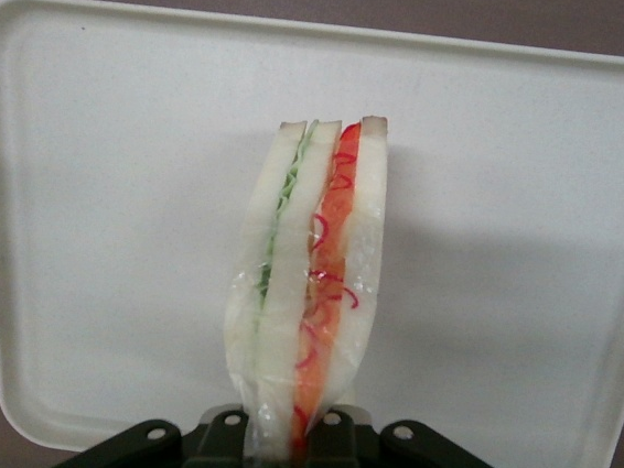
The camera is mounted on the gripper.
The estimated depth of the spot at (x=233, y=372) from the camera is 124 mm.
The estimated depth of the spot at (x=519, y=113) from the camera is 219 mm.
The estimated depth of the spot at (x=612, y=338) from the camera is 236 mm.
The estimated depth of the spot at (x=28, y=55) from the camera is 239 mm.
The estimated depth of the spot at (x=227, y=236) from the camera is 248 mm.
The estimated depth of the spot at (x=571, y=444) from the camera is 251 mm.
